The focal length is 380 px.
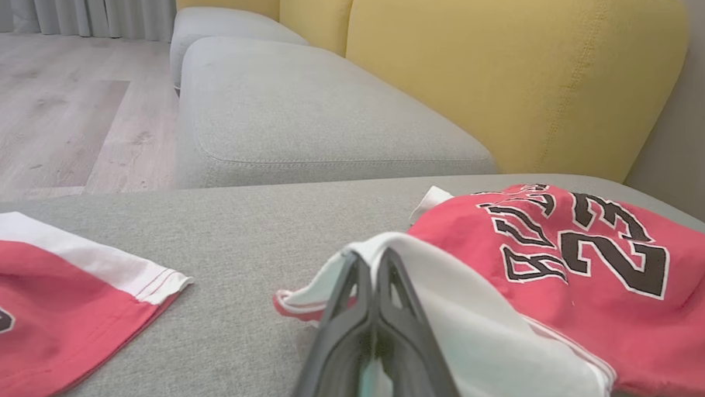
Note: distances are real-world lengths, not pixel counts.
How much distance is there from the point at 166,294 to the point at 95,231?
11.1 centimetres

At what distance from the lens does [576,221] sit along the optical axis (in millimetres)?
283

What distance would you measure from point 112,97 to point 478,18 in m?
1.64

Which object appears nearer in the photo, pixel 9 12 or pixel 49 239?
pixel 49 239

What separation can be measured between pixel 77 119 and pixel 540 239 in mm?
1724

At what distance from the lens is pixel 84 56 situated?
7.945 ft

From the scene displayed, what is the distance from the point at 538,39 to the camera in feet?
2.29

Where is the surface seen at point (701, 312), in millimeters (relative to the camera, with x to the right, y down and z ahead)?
(255, 83, 250)

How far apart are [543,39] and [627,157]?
0.32 meters

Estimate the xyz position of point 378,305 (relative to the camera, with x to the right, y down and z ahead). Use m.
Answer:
(0.006, 0.023, 0.080)

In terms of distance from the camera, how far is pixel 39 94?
1.70 m

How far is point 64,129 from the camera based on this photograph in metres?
1.40

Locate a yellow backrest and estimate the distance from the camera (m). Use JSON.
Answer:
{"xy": [513, 58], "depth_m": 0.750}

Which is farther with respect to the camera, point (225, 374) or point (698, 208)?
point (698, 208)

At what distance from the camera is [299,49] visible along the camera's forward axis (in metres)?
1.33

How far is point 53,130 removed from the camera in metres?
1.38

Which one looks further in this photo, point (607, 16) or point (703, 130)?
point (703, 130)

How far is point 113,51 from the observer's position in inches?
103.04
